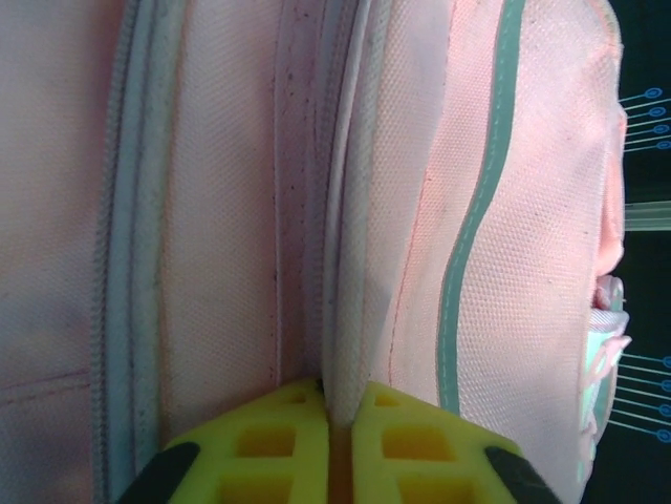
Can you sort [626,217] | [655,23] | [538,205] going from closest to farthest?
[538,205] < [655,23] < [626,217]

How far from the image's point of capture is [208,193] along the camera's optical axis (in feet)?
0.297

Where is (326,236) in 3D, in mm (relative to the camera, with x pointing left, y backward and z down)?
(2, -83, -3)

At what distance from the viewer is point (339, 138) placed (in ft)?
0.261

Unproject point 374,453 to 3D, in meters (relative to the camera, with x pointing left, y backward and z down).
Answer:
(-0.006, -0.061, 0.030)

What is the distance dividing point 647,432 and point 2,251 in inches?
31.53

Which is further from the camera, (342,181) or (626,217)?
(626,217)

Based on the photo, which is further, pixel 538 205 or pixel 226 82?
pixel 538 205

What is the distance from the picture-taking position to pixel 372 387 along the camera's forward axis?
0.083 m

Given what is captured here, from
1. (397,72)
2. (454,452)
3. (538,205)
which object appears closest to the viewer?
(454,452)

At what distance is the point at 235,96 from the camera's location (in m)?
0.092

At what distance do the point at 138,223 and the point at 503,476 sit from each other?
78 mm

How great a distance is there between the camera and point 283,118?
9.5 cm

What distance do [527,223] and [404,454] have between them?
0.335ft

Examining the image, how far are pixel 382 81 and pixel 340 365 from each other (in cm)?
5.7

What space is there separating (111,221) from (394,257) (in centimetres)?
5.9

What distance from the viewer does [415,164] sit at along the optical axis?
3.60 inches

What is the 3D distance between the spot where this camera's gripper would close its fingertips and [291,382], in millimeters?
12

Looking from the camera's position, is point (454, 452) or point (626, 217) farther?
point (626, 217)

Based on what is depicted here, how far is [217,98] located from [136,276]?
0.138 feet

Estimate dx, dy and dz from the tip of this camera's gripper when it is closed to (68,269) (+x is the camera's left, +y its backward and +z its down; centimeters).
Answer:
(6.5, -0.3, -3.0)

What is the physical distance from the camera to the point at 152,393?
8.5cm

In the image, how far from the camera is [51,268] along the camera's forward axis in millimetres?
96

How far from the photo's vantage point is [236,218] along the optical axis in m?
0.094

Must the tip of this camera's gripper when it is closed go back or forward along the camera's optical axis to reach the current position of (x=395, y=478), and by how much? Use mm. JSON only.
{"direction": "back", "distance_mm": 37}

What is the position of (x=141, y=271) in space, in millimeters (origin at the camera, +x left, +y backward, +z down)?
(40, -83, 4)

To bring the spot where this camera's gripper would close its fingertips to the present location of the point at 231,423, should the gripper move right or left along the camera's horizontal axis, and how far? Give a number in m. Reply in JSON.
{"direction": "left", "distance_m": 0.019}
